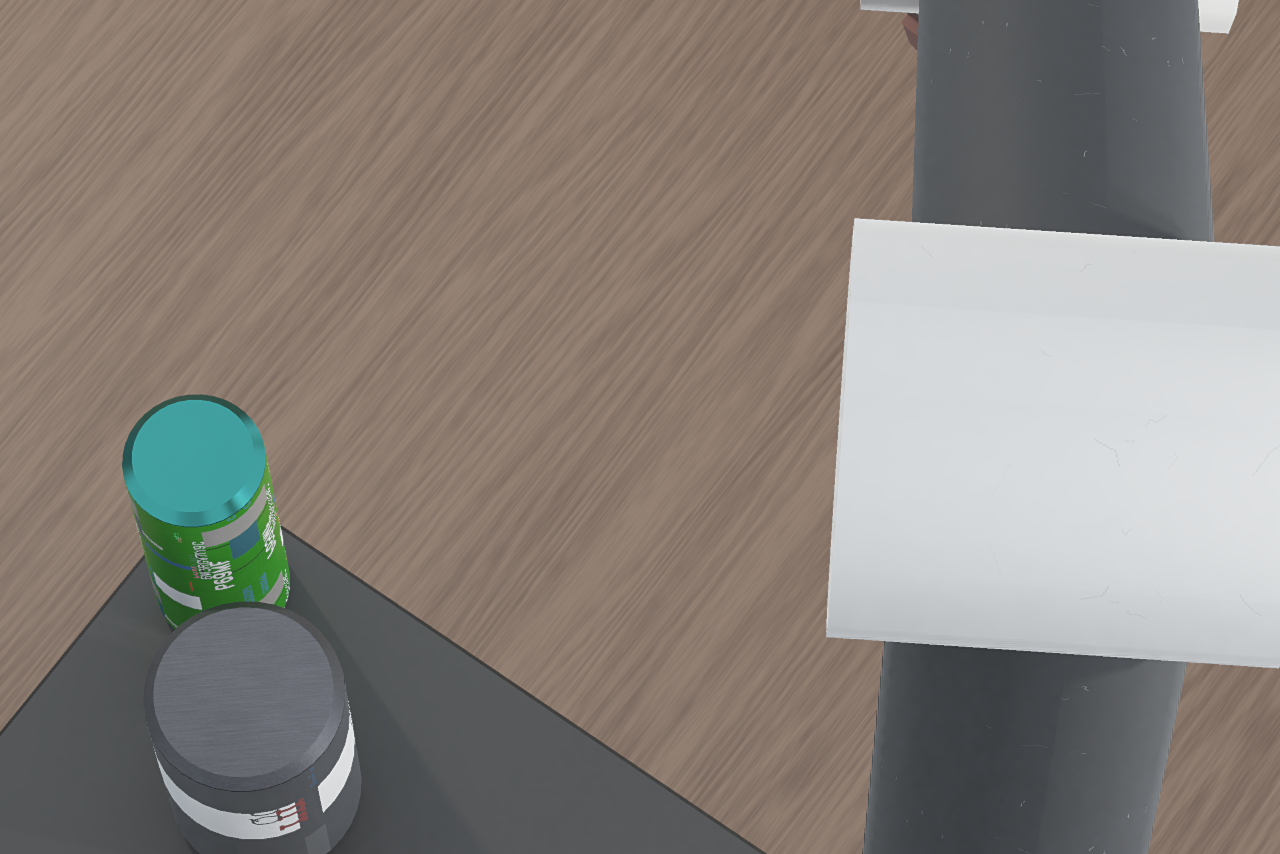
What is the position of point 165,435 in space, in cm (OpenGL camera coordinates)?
(-17.5, -0.3, -174.6)

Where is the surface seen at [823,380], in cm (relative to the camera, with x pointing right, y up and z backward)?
(10.2, 2.6, -263.3)

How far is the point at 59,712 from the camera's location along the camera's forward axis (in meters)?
1.846

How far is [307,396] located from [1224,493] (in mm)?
1484

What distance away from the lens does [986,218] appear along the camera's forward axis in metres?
1.265

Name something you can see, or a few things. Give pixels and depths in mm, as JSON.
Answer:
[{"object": "can", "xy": [204, 507], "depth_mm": 1735}]

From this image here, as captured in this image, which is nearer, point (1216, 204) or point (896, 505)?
point (896, 505)

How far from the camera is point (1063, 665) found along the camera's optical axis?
1.251 meters

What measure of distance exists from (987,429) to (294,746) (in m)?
0.590

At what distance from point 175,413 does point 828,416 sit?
91.7 cm

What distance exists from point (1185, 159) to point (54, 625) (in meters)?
1.364

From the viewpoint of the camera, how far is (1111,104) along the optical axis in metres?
1.305

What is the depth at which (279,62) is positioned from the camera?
2712 millimetres

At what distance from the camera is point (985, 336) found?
119.2 centimetres

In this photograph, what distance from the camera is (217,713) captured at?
1.729 meters

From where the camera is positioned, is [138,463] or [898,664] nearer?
[898,664]

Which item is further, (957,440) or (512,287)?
(512,287)

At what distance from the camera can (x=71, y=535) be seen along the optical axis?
2598 mm
